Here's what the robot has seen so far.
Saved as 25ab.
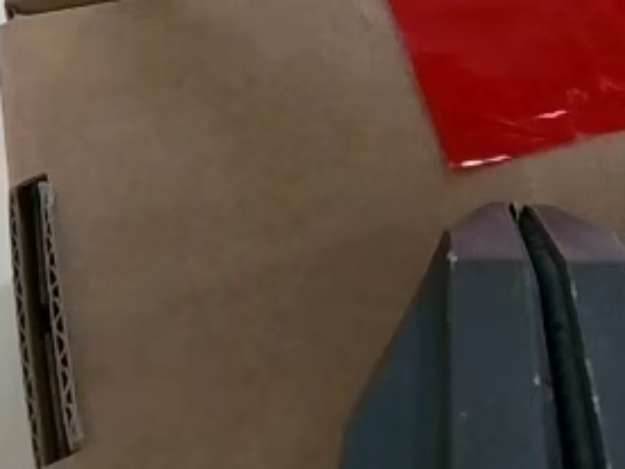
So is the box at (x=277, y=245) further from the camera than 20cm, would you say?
no
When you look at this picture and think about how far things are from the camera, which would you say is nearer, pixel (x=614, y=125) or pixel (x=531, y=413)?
Looks like pixel (x=531, y=413).
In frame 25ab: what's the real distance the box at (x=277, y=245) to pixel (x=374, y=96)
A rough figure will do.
Estimated: 3cm.
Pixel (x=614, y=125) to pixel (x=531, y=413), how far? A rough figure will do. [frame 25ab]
Around 7cm, point to point.
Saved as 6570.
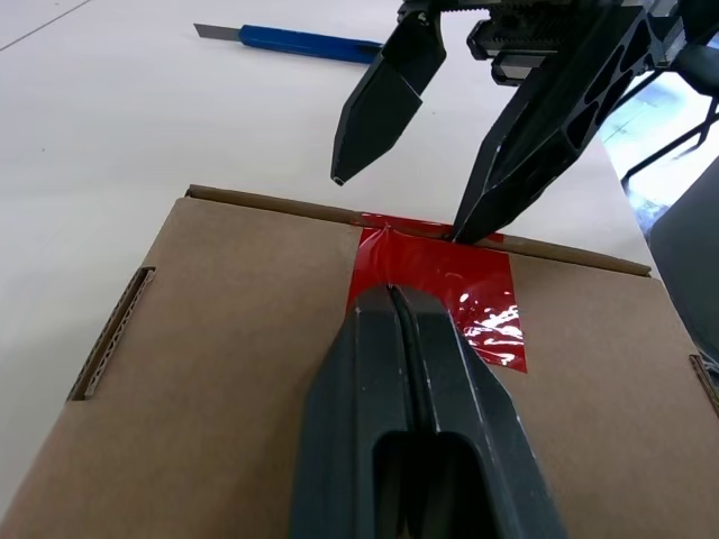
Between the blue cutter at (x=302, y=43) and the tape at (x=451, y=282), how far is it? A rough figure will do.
They're about 29cm apart.
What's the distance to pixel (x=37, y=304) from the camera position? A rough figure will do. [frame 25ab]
Its depth is about 11cm.
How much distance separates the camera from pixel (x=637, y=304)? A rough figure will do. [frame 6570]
Roughly 12cm.
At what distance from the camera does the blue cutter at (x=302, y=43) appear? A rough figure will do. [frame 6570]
That's 34cm.
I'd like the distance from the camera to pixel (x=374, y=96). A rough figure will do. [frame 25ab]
13cm.
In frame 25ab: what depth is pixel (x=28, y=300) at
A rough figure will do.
The camera is 11cm from pixel (x=28, y=300).
